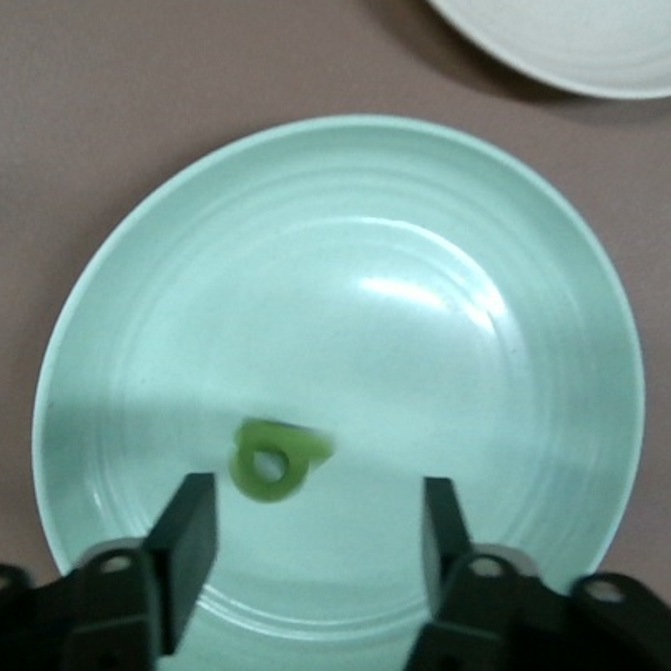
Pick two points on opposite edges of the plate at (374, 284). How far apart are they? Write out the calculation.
Real span ≈ 19.6 cm
Edge pixels: (36, 398), (641, 392)
Apparent span = √((641 − 36)² + (398 − 392)²) = 605 px
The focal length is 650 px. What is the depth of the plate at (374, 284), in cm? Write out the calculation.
Depth = focal length × real span / apparent span = 650 × 19.6 / 605 = 21.1 cm
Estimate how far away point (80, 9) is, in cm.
19.5
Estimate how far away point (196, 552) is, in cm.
14.9
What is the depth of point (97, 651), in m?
0.09
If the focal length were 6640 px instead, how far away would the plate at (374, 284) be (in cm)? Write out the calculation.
Depth = focal length × real span / apparent span = 6640 × 19.6 / 605 = 215.1 cm
